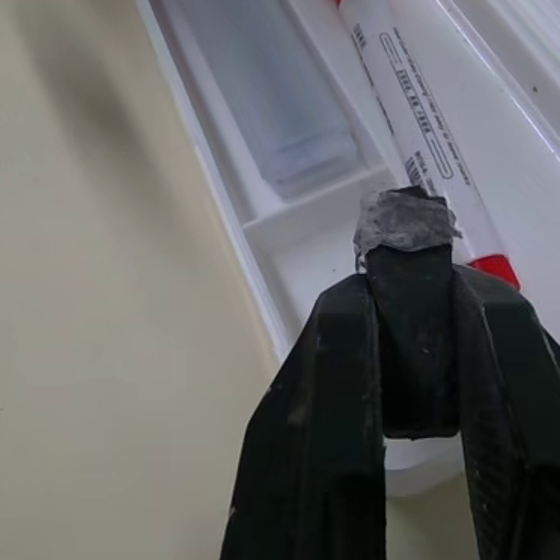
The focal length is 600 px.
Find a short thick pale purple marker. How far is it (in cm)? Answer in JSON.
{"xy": [241, 53], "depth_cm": 17.2}
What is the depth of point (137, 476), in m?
0.133
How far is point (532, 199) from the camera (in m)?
0.157
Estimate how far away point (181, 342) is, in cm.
14.6
